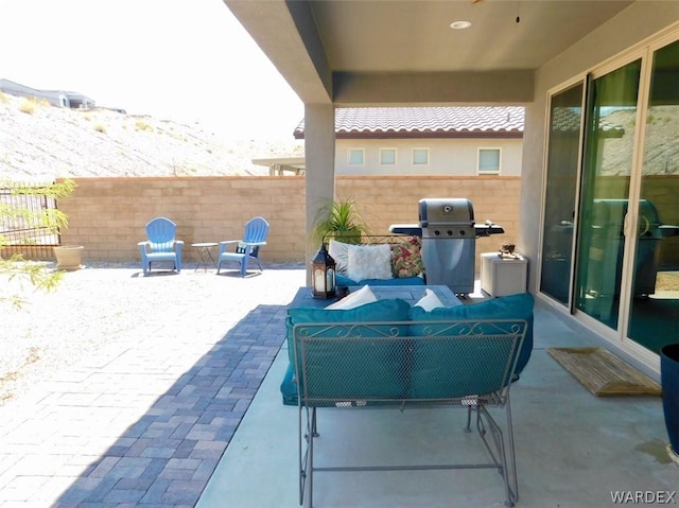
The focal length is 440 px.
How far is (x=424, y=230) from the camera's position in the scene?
16.9ft

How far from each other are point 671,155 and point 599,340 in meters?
1.58

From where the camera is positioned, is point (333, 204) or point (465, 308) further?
point (333, 204)

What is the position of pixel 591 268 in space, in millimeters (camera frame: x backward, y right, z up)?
(-3973, 2255, -133)

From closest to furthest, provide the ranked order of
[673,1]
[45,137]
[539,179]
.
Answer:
[673,1] < [539,179] < [45,137]

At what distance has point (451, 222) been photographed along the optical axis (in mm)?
5102

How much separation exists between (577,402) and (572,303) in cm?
171

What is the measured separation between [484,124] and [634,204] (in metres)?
6.78

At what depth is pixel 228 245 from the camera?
782 cm

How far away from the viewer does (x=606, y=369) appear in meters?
3.20

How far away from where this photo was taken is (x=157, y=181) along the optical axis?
793 centimetres

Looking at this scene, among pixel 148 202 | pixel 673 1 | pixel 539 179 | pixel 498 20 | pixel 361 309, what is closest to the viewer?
pixel 361 309

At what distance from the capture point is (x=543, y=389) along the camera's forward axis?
9.80 ft

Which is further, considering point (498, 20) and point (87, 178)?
point (87, 178)

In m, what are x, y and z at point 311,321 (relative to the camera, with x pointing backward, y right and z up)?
(-1.84, -0.12, -0.28)

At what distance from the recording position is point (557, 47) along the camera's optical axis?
4352mm

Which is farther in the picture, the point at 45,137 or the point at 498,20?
the point at 45,137

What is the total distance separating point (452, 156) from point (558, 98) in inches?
191

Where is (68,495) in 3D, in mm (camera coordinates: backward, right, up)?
(-2000, -1221, -1090)

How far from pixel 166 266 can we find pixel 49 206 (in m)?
2.80

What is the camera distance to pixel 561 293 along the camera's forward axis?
457 cm

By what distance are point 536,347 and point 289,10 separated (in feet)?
10.4

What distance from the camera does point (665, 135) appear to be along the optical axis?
9.91 feet
